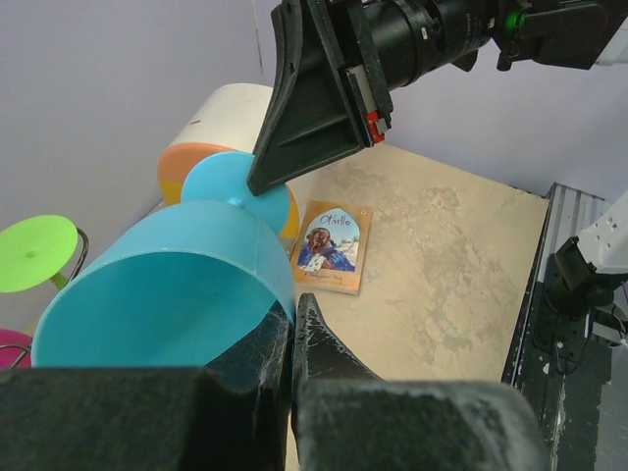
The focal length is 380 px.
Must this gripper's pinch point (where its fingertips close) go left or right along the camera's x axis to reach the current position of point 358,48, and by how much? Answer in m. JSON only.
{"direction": "right", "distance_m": 0.032}

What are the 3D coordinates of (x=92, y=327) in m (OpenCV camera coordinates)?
(-0.082, 0.032, 0.137)

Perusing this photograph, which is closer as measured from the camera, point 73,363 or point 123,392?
point 123,392

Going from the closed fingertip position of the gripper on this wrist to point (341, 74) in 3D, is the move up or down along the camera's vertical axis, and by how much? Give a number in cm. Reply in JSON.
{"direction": "up", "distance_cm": 12.6}

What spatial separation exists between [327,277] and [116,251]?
0.563 metres

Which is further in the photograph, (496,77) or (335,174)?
(335,174)

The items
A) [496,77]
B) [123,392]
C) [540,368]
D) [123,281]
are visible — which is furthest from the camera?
[496,77]

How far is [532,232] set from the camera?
0.744 m

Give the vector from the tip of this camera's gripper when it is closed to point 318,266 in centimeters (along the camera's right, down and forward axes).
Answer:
(0.7, 2.4, 53.8)

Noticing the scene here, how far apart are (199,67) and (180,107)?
0.309 feet

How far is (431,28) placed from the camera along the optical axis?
0.244m

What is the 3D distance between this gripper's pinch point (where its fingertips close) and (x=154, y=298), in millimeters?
71

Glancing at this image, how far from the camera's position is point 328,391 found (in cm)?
3.3

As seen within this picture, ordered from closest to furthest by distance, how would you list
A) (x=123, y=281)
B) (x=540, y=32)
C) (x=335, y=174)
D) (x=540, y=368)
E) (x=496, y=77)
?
(x=123, y=281), (x=540, y=32), (x=540, y=368), (x=496, y=77), (x=335, y=174)

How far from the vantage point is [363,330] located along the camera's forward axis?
61.9 cm

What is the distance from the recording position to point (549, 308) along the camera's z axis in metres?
0.627

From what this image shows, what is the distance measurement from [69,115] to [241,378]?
2.175 feet

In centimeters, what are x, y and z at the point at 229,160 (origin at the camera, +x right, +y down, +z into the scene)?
(-6.0, -5.3, 25.6)

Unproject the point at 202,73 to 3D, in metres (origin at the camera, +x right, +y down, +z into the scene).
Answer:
(-0.245, -0.348, 0.797)

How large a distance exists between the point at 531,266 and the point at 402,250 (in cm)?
23.5

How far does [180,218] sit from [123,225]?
0.693 m

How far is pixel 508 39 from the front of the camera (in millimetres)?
254

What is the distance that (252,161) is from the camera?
25.6 centimetres

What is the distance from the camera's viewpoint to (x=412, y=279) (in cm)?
67.8

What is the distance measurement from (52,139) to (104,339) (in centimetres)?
56.5

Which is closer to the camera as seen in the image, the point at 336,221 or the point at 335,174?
the point at 336,221

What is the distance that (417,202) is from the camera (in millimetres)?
790
